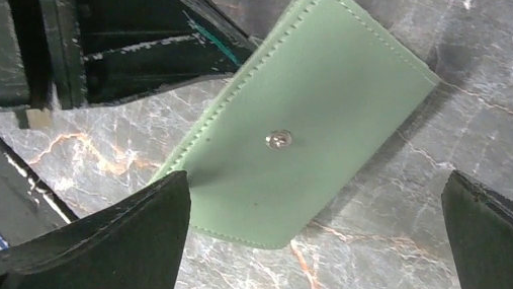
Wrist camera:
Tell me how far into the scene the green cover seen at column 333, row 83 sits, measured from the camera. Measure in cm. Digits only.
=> 15.1
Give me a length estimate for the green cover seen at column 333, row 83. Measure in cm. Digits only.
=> 10.1
